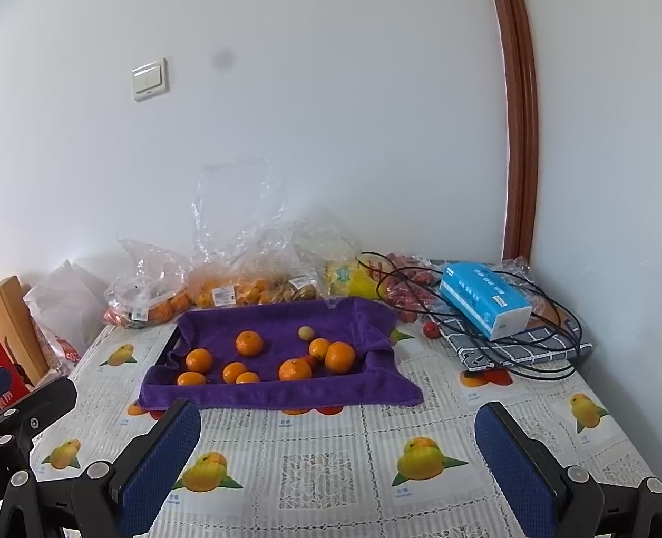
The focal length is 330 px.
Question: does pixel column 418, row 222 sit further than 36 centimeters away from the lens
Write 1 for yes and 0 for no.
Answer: 1

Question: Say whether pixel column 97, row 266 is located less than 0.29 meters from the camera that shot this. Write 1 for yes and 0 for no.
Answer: 0

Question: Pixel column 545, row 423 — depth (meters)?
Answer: 0.300 meters

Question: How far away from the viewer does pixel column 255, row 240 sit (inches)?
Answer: 20.6 inches

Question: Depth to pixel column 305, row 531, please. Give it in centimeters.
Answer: 22.5 centimeters

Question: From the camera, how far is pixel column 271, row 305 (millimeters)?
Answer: 559 millimeters

